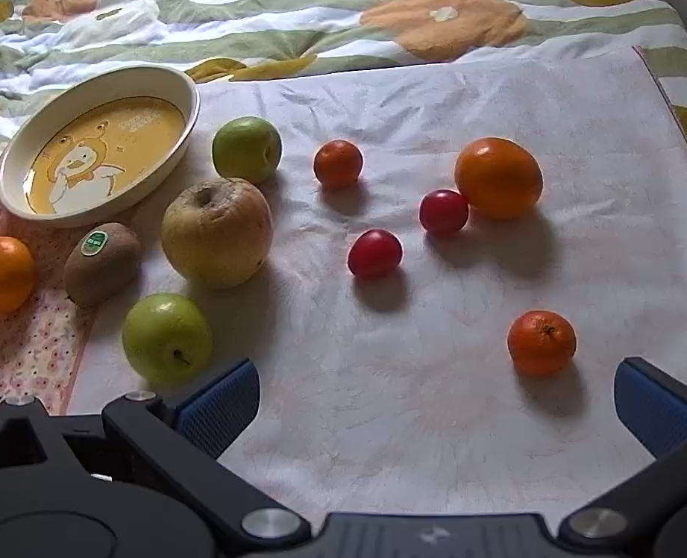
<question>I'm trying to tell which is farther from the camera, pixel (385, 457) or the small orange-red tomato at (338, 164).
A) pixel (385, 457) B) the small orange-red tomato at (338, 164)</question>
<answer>B) the small orange-red tomato at (338, 164)</answer>
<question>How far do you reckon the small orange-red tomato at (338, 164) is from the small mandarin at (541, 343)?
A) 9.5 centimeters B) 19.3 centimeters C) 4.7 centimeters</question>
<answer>B) 19.3 centimeters</answer>
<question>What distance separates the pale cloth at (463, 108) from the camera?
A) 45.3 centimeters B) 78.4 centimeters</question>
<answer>A) 45.3 centimeters</answer>
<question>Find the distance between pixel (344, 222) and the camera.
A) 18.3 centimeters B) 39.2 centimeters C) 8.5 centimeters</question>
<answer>B) 39.2 centimeters</answer>
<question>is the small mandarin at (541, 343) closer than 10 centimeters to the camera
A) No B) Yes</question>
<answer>A) No</answer>
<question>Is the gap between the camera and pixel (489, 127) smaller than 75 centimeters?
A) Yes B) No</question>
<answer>A) Yes</answer>
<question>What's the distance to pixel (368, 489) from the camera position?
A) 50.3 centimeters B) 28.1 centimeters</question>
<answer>B) 28.1 centimeters</answer>
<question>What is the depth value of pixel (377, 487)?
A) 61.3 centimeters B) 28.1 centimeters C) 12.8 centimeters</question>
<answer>B) 28.1 centimeters</answer>
